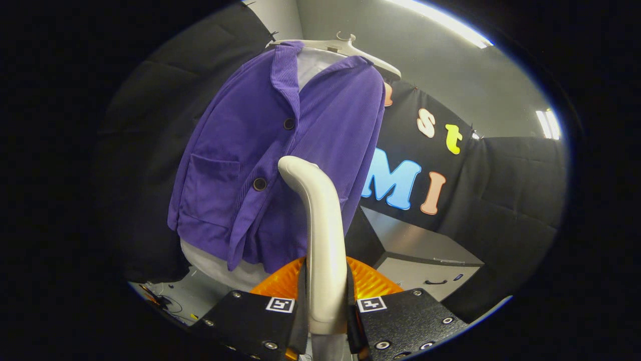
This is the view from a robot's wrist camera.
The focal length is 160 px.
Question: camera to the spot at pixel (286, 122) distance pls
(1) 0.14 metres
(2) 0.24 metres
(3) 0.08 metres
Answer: (2)

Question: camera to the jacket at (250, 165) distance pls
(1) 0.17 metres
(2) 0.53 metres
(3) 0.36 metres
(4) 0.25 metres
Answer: (4)

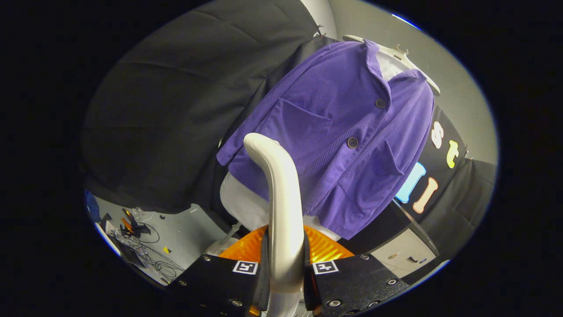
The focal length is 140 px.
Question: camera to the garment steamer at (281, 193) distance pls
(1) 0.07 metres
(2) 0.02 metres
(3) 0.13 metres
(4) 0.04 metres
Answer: (3)

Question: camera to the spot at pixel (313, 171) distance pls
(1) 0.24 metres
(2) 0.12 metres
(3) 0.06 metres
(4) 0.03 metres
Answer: (1)

